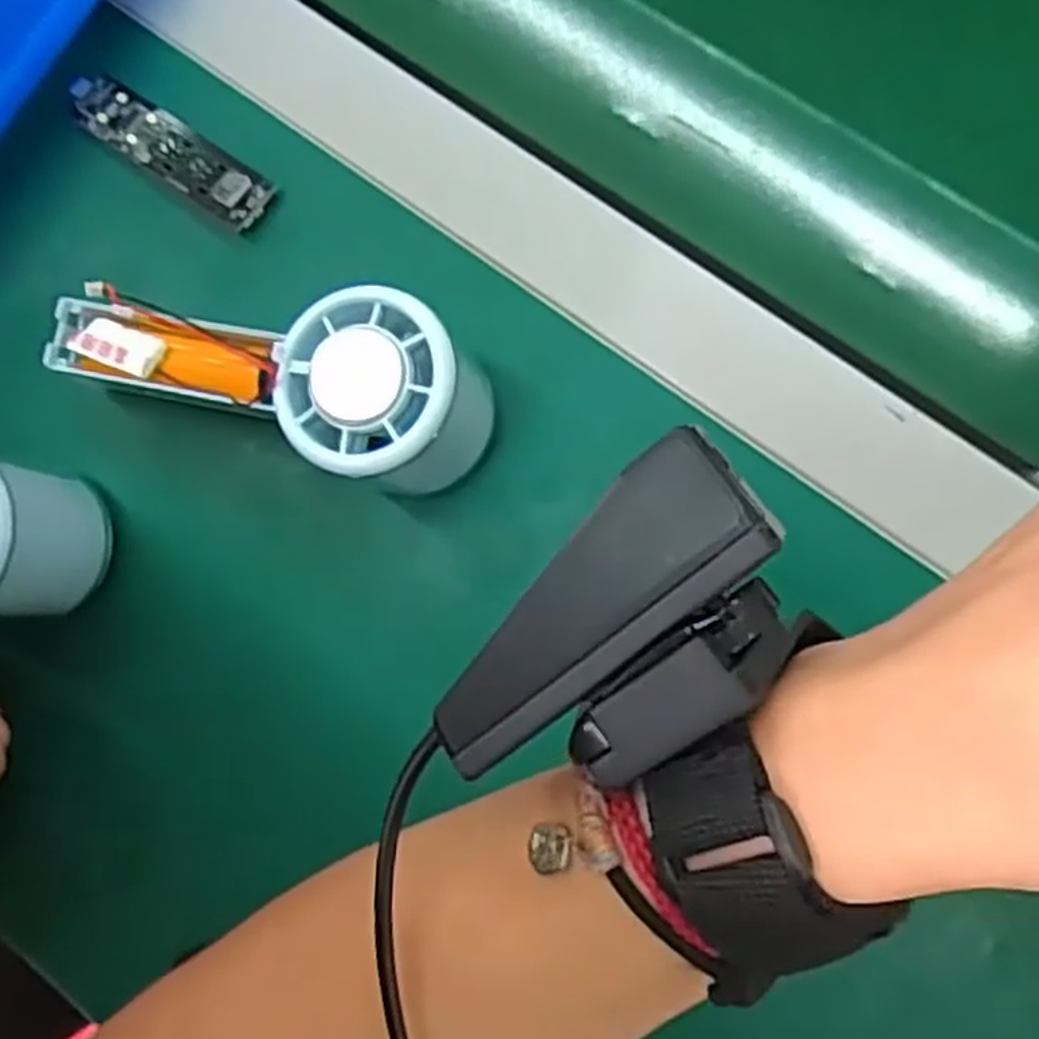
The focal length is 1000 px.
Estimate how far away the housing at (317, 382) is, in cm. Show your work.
Opposite edges: (60, 298), (490, 443)
Actual size ~ 15.5 cm
Size in pixels = sqrt((490 - 60)**2 + (443 - 298)**2) = 454 px
Distance from the camera = focal length * actual size / size in pixels = 1000 * 15.5 / 454 = 34.1 cm
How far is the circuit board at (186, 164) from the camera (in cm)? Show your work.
Opposite edges: (72, 83), (263, 215)
Actual size ~ 8.7 cm
Size in pixels = sqrt((263 - 72)**2 + (215 - 83)**2) = 232 px
Distance from the camera = focal length * actual size / size in pixels = 1000 * 8.7 / 232 = 37.5 cm
